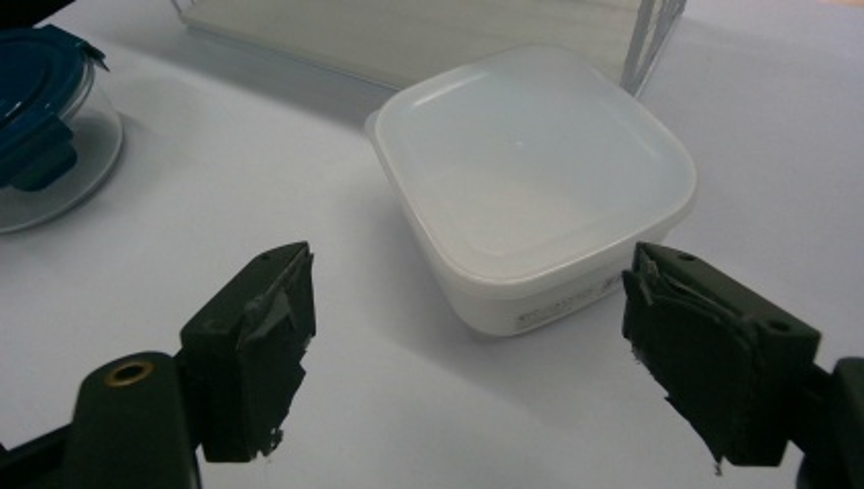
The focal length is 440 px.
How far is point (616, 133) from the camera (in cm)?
19.0
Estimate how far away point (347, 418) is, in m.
0.204
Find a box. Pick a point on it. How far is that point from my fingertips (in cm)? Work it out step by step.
Where the fingertips would meet: at (466, 269), depth ≈ 11.2 cm
Box: at (530, 174), depth ≈ 18.3 cm
Ahead = object depth - fingertip depth = 18.3 - 11.2 = 7.1 cm
Right of the fingertips ≈ 3.2 cm
Down from the fingertips ≈ -3.5 cm
Distance = √(ahead² + right² + down²) = √(7.1² + 3.2² + (-3.5)²) = 8.5 cm
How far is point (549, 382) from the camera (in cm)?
20.2
